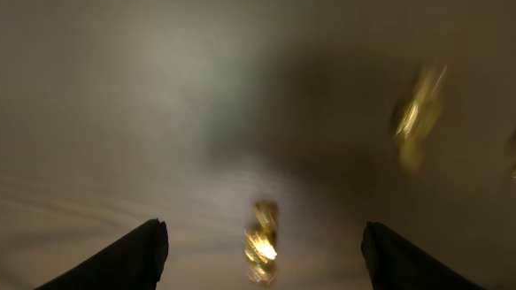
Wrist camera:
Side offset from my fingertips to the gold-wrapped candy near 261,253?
0.006 m left
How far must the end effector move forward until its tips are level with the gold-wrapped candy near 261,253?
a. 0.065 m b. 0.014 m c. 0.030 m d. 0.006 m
a
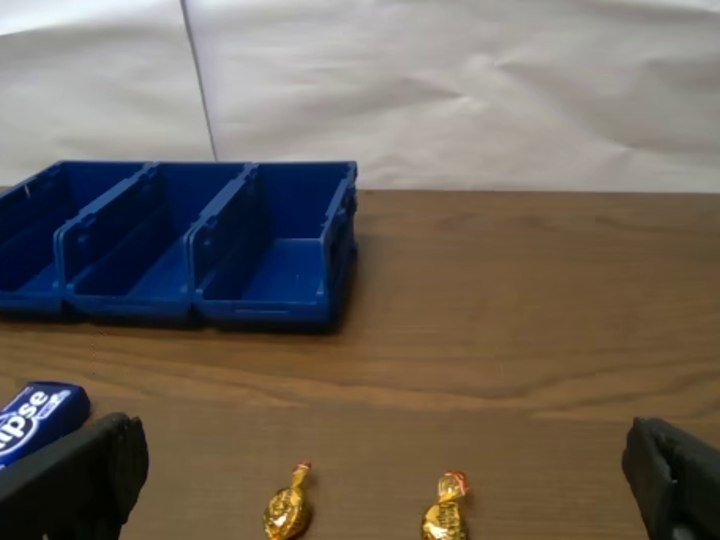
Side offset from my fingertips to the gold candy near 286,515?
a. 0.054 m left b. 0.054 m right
a
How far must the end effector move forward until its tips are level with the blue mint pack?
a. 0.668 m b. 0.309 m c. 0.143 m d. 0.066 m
c
